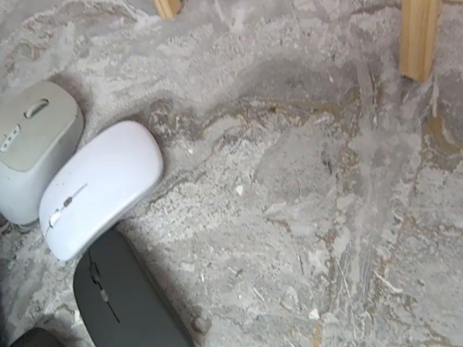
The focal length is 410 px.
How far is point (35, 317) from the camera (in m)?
0.324
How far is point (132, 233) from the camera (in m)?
0.300
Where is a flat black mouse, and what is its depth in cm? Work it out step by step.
Pixel: (135, 326)
Edges: (94, 344), (166, 294)
Span in the image = √((166 - 94)² + (344 - 294)²) = 88 px
True span ≈ 6.0 cm
Depth = focal length × true span / span in the image = 410 × 6.0 / 88 = 28.0 cm
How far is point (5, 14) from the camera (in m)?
0.387
